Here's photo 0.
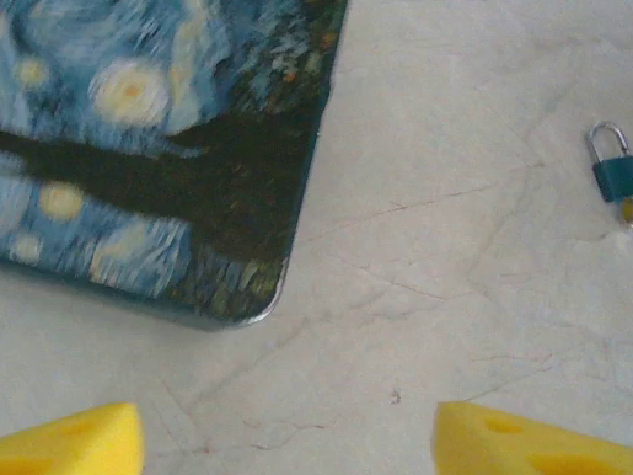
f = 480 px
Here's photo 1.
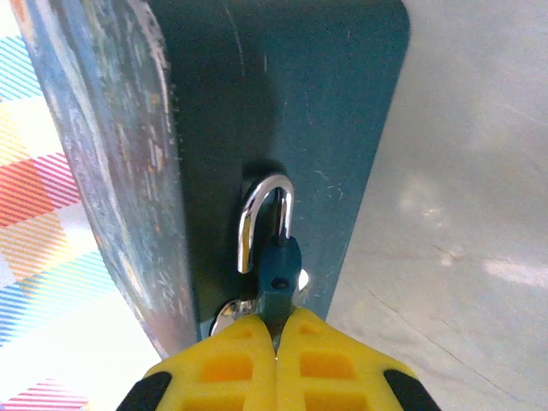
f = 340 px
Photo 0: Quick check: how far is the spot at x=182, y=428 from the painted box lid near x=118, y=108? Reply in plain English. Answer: The straight-line distance between the spot at x=182, y=428 and the painted box lid near x=118, y=108 is 12.9cm.
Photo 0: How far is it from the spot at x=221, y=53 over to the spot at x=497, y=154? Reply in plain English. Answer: The Euclidean distance from the spot at x=221, y=53 to the spot at x=497, y=154 measures 18.1cm.
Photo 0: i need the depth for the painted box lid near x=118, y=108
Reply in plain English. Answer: The camera is separated from the painted box lid near x=118, y=108 by 14.4cm.
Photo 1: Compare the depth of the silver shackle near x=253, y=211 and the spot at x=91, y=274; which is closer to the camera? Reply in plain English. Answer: For the silver shackle near x=253, y=211 versus the spot at x=91, y=274, closer to the camera is the silver shackle near x=253, y=211.
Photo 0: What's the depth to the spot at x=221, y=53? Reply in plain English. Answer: The picture puts the spot at x=221, y=53 at a depth of 15.9cm.
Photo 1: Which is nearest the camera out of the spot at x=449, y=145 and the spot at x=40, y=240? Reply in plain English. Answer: Of the spot at x=40, y=240 and the spot at x=449, y=145, the one nearer the lens is the spot at x=449, y=145.
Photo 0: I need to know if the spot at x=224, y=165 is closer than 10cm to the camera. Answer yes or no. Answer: No.
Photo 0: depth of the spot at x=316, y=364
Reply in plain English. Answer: Looking through the camera, the spot at x=316, y=364 is about 21.8cm away.
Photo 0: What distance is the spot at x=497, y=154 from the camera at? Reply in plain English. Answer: The spot at x=497, y=154 is at a depth of 28.0cm.
